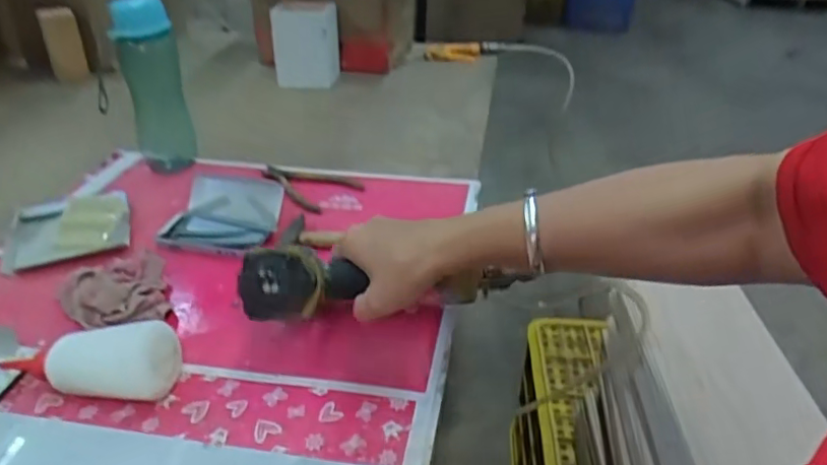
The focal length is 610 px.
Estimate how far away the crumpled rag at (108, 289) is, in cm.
62.8
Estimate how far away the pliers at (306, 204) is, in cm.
86.2
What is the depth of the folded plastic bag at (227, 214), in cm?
74.7
